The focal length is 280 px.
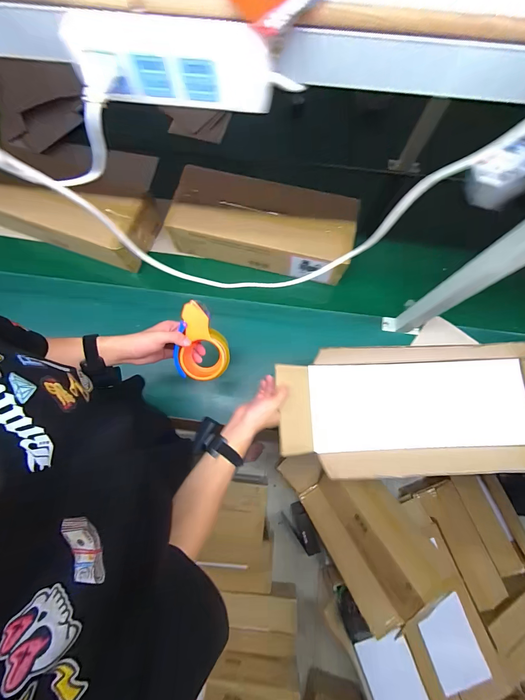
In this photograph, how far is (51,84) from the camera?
874 mm

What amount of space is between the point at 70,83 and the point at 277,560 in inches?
78.58

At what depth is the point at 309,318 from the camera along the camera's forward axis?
31.49 inches

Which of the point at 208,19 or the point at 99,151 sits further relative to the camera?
the point at 99,151

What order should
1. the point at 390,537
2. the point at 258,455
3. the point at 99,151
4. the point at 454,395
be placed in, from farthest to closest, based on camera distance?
the point at 258,455 > the point at 390,537 > the point at 454,395 > the point at 99,151

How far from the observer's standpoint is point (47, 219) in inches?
29.52

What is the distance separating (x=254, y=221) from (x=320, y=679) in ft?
5.923

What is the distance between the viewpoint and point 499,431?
25.15 inches

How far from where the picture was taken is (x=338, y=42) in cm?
24.1

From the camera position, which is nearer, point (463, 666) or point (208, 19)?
point (208, 19)

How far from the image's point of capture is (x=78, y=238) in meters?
0.757

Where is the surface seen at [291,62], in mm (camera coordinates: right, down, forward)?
(26, -258, 256)

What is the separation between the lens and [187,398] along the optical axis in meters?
0.749

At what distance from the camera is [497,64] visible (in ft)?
0.770

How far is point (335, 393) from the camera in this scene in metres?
0.825

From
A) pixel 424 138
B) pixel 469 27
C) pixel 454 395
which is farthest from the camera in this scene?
pixel 424 138

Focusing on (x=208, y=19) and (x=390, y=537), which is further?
(x=390, y=537)

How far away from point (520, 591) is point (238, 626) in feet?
3.763

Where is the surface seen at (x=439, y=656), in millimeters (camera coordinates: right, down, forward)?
(612, 1060, 984)

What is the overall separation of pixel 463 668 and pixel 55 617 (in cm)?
146.9

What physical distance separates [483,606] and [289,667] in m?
0.790

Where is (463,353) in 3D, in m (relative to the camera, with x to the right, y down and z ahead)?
(0.415, 0.008, 0.590)

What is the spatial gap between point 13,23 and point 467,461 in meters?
0.837
